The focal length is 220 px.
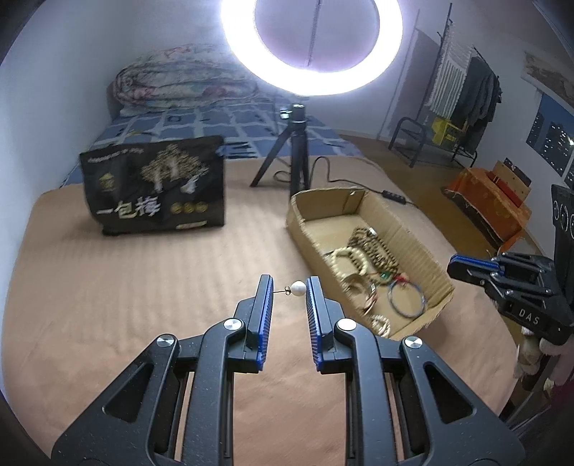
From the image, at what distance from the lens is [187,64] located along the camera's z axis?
703mm

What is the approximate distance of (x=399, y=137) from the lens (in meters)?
2.116

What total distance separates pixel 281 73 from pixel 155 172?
0.227 meters

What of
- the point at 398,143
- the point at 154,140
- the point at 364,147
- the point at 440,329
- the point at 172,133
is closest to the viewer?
the point at 440,329

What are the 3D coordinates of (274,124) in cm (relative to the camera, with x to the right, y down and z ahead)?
(-5.3, -41.0, 82.0)

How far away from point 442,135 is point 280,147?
2.145 meters

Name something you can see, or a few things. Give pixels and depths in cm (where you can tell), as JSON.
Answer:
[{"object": "pearl earring", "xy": [297, 288]}, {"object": "tan blanket", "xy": [144, 287], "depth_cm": 24.6}, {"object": "black bag", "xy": [154, 186], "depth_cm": 27.9}]

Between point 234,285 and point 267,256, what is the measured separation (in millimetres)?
71

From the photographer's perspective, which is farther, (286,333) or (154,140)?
(154,140)

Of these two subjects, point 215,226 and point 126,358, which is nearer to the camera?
point 126,358

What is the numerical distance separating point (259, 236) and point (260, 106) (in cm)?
91.1

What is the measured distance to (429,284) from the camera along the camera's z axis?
11.69 inches

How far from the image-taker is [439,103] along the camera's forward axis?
4.678ft

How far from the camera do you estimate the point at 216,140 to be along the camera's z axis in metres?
0.275

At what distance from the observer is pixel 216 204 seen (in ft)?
1.055

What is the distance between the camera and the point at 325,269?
27.0 centimetres

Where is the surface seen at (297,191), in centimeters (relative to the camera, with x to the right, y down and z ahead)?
(1.8, -6.1, 38.2)

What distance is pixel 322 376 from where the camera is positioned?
0.212 meters
